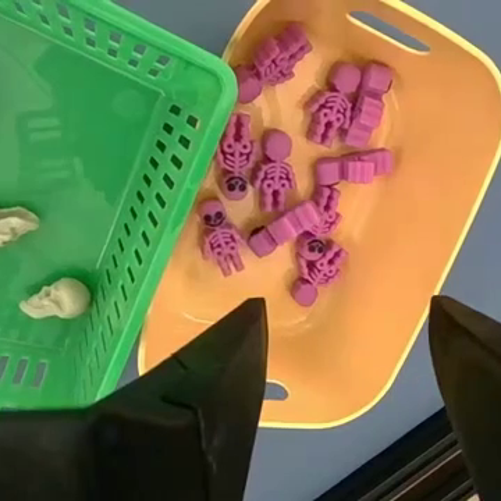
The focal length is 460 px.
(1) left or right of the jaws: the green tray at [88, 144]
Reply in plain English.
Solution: Left, I think.
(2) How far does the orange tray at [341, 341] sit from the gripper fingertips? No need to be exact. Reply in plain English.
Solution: About 4 inches.
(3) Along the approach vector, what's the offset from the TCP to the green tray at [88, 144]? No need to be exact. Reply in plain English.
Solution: The green tray at [88, 144] is 3 inches ahead.
